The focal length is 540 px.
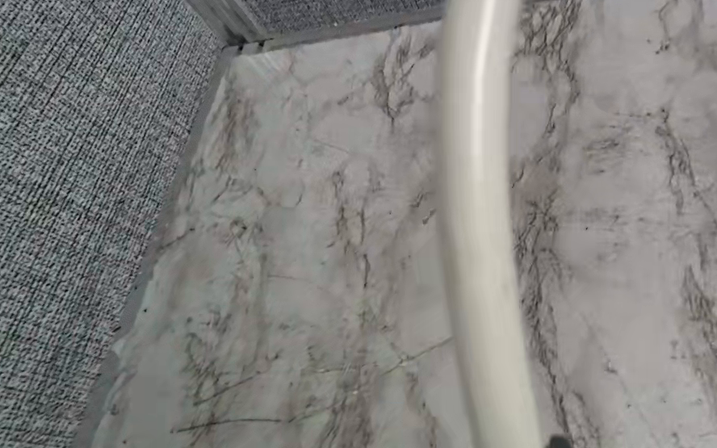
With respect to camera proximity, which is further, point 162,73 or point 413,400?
point 162,73

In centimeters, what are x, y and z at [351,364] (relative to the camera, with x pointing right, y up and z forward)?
(0.2, -9.9, 44.6)

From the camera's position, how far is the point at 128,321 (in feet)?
1.849

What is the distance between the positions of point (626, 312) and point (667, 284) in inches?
1.40

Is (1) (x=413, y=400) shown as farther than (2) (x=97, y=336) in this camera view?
No

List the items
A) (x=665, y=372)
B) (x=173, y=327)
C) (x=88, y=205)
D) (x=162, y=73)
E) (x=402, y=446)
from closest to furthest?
(x=665, y=372)
(x=402, y=446)
(x=173, y=327)
(x=88, y=205)
(x=162, y=73)

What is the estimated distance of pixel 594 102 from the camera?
0.442 metres

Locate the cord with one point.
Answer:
[476,169]

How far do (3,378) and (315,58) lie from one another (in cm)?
36.3

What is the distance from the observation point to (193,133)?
2.108 feet

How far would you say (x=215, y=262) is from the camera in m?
0.550

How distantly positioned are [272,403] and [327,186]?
0.177 m

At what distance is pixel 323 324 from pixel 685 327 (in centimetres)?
27.8

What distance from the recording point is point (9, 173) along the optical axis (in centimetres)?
52.4

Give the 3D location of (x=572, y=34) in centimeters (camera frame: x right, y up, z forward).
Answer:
(20.9, 17.4, 48.4)

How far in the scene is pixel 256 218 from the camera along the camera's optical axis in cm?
55.3

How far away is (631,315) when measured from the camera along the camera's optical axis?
360 millimetres

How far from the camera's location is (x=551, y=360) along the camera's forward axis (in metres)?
0.374
